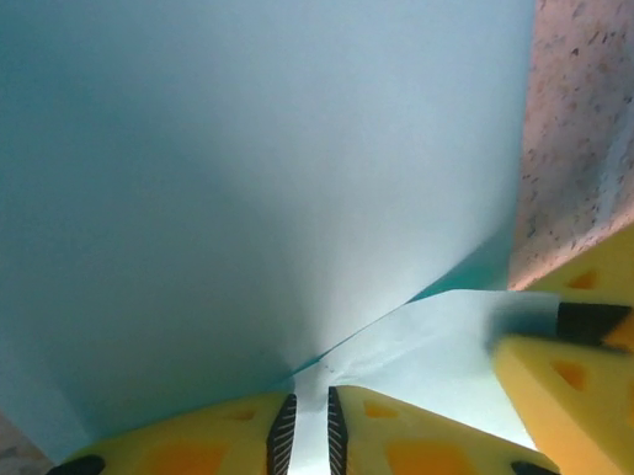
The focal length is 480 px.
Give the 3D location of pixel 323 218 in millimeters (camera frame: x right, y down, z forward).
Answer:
(1, -3, 76)

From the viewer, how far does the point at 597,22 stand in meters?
0.094

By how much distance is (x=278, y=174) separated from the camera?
67mm

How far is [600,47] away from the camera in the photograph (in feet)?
0.324

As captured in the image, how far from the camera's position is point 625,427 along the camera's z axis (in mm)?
80

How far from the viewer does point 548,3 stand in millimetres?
83

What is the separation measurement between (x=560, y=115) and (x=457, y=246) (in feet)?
0.116

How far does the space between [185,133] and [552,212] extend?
97 millimetres

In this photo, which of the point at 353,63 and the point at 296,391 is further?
the point at 296,391

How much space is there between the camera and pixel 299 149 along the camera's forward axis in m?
0.067

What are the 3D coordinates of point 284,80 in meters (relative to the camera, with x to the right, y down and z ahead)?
(-0.004, -0.020, 0.061)

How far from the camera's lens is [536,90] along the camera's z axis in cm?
9.3

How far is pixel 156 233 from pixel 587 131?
0.100 metres

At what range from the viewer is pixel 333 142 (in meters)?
0.070

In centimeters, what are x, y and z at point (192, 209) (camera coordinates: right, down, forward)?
(-1.6, -0.4, 6.2)

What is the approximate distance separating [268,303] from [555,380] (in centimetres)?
5.4

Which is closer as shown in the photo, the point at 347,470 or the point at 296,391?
the point at 347,470

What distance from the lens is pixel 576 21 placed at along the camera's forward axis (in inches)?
3.55

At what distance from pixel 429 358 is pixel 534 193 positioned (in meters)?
0.045
